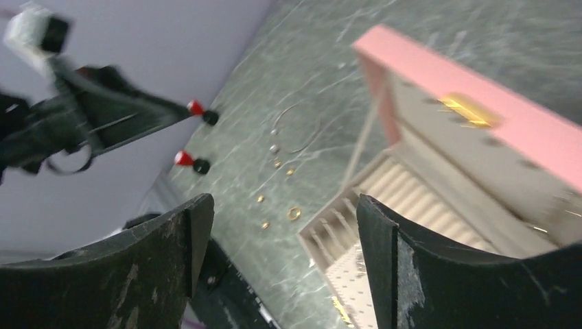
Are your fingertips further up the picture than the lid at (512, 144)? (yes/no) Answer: No.
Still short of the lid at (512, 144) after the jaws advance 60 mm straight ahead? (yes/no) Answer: No.
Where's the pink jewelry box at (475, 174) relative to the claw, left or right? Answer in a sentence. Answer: The side of the gripper that the pink jewelry box at (475, 174) is on is the right.
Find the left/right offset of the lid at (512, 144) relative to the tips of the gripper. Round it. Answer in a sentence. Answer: Taken left-right from the claw, the lid at (512, 144) is located 5 in right.
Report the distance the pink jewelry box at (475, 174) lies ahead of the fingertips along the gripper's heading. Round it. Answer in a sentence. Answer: Along where the gripper points, the separation between its tips and the pink jewelry box at (475, 174) is 3 in.
